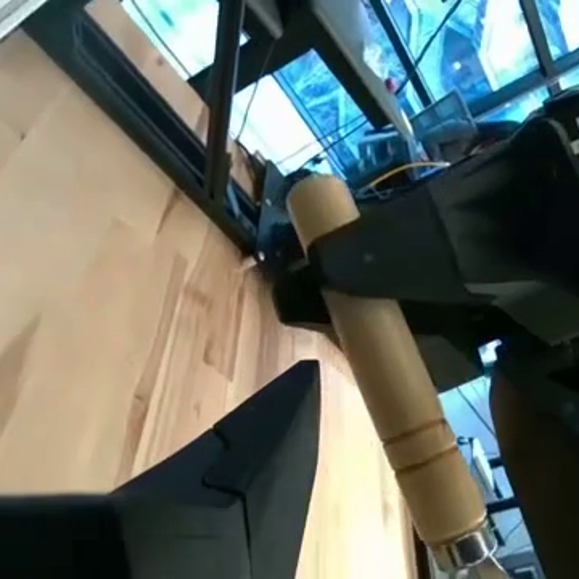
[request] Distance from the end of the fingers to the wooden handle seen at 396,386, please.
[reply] I'd put it at 1.3cm.
